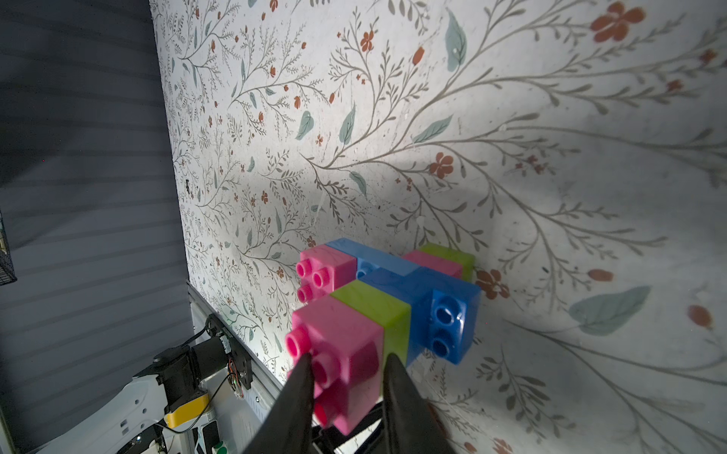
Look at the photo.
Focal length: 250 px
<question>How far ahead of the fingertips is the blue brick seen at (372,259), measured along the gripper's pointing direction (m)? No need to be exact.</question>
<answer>Looks like 0.06 m.</answer>
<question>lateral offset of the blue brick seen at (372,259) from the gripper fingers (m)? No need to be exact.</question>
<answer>0.01 m right.</answer>
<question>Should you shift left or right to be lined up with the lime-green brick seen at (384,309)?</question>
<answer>Right, as far as I can tell.</answer>
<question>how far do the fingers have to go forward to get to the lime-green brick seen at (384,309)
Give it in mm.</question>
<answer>Approximately 15 mm.</answer>
